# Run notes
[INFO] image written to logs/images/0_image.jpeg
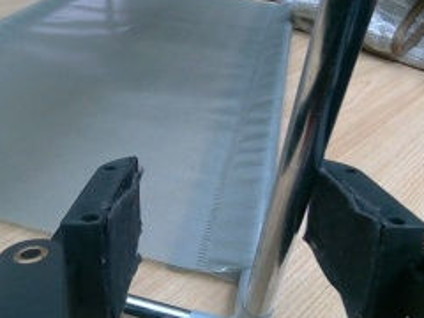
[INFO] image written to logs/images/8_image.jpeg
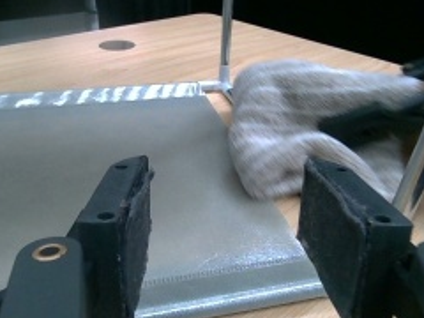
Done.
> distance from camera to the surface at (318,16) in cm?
That's 127.6 centimeters.
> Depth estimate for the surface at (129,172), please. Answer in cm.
Close to 9.4 centimeters.
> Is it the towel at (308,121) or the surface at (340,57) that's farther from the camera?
I'd go with the surface at (340,57).
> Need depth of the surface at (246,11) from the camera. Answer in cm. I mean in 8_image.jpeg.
153.3 centimeters.
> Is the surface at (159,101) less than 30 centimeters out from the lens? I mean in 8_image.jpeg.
No.
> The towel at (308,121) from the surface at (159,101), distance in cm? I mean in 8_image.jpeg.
Somewhere around 16.8 centimeters.
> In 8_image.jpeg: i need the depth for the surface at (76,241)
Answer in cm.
Estimated at 7.1 centimeters.
